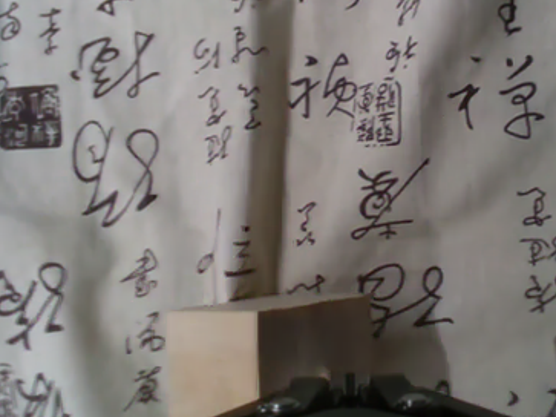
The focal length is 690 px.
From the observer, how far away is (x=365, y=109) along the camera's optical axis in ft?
1.09

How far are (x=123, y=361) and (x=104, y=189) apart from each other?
0.08 m

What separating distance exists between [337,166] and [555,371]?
0.463 feet

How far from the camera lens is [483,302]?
320 mm

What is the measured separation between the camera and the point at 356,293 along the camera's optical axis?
0.32 m

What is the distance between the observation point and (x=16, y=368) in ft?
1.18

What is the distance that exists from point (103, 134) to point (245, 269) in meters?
0.10

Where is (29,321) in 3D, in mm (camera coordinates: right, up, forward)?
(-120, -55, 357)

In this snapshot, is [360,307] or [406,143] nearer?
[360,307]

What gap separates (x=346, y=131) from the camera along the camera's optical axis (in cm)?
33.5

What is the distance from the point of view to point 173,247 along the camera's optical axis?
1.144 feet

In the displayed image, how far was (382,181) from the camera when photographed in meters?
0.33

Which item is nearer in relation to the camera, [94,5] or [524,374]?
[524,374]

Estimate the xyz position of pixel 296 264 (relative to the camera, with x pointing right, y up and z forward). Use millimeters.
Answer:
(9, -27, 337)

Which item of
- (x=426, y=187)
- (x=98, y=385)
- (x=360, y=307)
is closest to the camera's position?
(x=360, y=307)

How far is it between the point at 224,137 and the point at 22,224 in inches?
4.30

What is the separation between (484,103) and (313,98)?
0.274 feet

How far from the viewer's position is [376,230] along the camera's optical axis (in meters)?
0.33

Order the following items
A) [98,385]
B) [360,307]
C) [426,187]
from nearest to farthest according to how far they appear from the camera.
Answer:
[360,307] → [426,187] → [98,385]

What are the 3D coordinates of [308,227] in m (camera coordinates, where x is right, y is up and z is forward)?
(0.015, -0.009, 0.337)

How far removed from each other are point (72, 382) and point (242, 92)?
163 mm

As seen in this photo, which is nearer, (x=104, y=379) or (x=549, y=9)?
(x=549, y=9)

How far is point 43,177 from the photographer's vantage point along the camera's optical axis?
36.2cm
